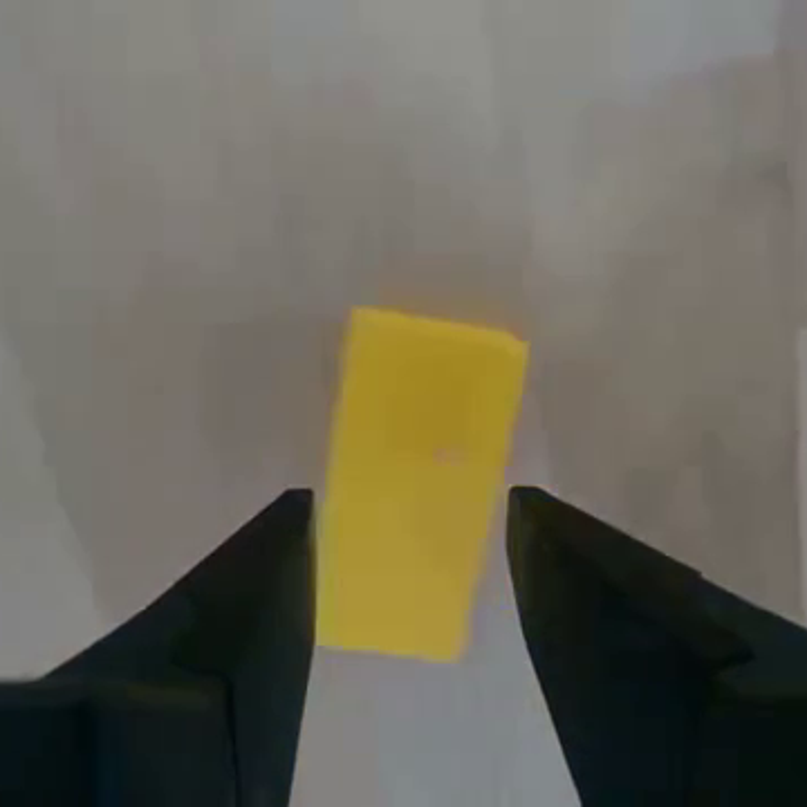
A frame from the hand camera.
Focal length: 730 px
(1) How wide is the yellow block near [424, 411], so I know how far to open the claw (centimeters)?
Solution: 2.7 centimeters.
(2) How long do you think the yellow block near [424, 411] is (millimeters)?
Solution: 58 millimeters.
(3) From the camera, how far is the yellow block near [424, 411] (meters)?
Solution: 0.115 meters.
